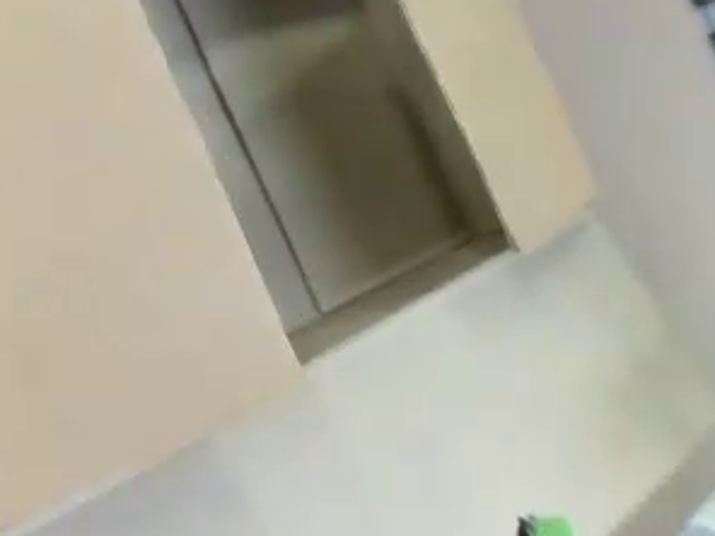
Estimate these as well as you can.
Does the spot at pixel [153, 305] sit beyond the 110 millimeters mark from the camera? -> yes
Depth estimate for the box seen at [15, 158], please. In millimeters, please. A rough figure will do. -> 256
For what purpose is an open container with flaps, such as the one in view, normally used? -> It is normally used for storing or transporting items.
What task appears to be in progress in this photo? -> The task is unclear, but the camera appears to be positioned over an open container, possibly to place something in it or take something out.
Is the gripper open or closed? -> This cannot be determined from the photo.
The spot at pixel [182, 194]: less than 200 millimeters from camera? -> no
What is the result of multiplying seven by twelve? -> Eighty-four.
